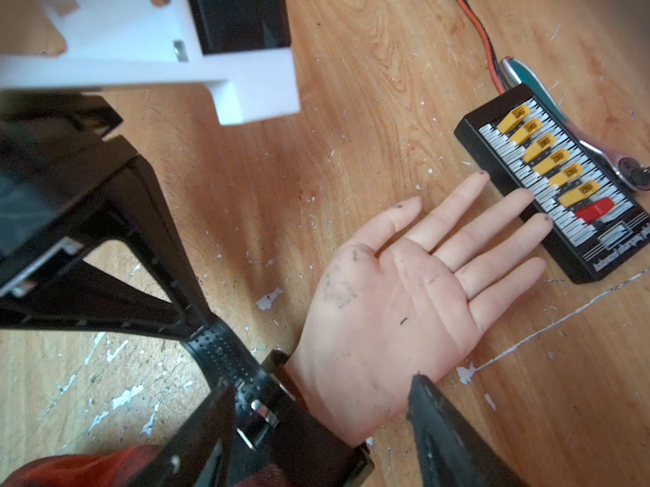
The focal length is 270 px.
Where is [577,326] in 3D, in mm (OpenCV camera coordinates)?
(176, 54, 194)

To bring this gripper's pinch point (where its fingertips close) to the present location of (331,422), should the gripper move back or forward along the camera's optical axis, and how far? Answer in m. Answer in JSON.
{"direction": "forward", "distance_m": 0.042}

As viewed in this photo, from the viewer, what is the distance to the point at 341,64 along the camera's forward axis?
25.5 cm

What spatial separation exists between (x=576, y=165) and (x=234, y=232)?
0.255 m

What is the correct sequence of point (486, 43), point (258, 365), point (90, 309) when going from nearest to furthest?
1. point (90, 309)
2. point (258, 365)
3. point (486, 43)

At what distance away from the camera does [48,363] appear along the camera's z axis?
7.10 inches

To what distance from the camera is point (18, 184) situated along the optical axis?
66mm

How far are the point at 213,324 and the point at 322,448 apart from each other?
7.4 centimetres

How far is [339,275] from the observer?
157mm

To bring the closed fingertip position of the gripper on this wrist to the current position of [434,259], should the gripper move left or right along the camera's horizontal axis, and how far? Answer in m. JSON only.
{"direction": "right", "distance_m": 0.069}

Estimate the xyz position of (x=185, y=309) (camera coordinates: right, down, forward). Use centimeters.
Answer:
(-6.5, 2.8, 12.7)

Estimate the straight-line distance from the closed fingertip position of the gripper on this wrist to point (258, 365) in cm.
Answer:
4.5

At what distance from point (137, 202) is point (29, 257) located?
0.110 feet

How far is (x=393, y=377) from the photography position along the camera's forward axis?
14.4 centimetres

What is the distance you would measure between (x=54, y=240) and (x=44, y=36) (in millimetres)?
52

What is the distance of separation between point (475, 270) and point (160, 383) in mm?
212

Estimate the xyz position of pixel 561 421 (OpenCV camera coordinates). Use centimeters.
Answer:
(15.1, 10.6, 17.8)

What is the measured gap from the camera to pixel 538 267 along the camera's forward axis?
175mm

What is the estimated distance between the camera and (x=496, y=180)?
22.0 centimetres

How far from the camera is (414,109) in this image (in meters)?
0.242

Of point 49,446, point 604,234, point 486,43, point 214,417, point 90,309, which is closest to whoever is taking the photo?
point 214,417

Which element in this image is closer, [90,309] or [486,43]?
[90,309]

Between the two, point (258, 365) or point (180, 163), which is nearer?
point (258, 365)

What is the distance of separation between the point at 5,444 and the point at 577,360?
37.0cm

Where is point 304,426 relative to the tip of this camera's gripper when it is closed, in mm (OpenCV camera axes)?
(-9, 28, 27)

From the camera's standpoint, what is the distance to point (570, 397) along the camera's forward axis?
0.182 meters

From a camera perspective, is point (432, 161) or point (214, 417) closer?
point (214, 417)
